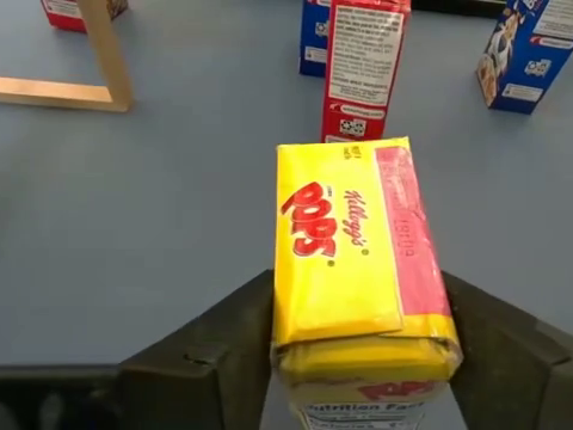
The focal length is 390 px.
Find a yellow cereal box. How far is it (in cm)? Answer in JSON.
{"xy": [365, 357], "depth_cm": 7.9}
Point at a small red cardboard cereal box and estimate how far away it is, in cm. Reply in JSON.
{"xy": [368, 22], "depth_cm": 20.0}
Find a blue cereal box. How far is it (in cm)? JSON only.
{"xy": [540, 24], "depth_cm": 29.6}
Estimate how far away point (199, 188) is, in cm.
26.1
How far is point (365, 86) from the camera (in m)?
0.228
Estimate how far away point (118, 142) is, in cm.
27.9
